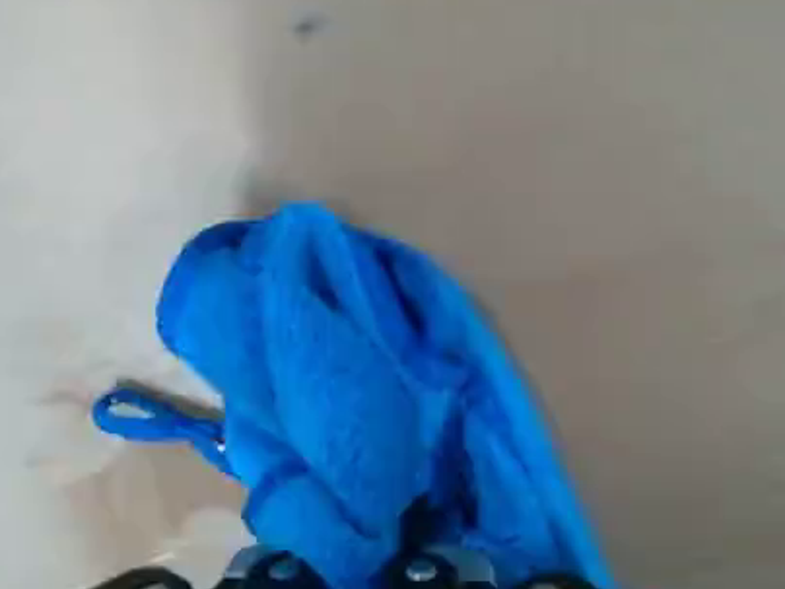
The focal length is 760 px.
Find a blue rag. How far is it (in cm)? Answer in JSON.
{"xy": [379, 405], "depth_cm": 12.6}
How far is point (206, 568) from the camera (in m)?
0.181
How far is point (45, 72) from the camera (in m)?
0.147
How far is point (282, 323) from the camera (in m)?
0.129
